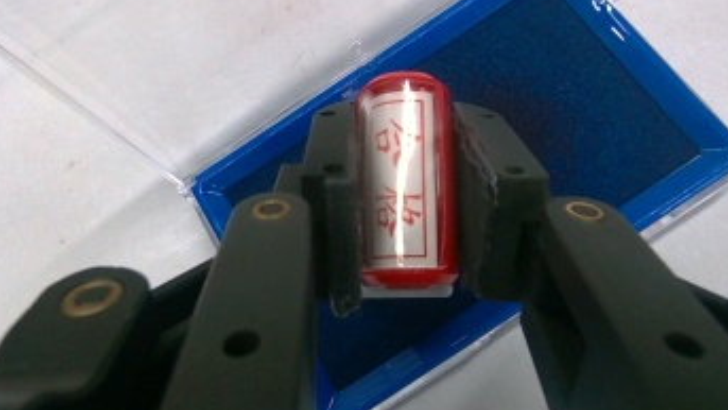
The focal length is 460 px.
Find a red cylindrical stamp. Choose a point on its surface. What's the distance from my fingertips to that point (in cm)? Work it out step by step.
Where the fingertips would meet: pixel (391, 167), depth ≈ 10.8 cm
Red cylindrical stamp: pixel (404, 107), depth ≈ 10.6 cm
Ahead = object depth − fingertip depth = 10.6 − 10.8 = -0.2 cm
Right of the fingertips ≈ 0.3 cm
Down from the fingertips ≈ -1.4 cm
Distance = √(ahead² + right² + down²) = √((-0.2)² + 0.3² + (-1.4)²) = 1.4 cm
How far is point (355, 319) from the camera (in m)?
0.128
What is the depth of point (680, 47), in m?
0.141
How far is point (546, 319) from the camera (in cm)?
7.8
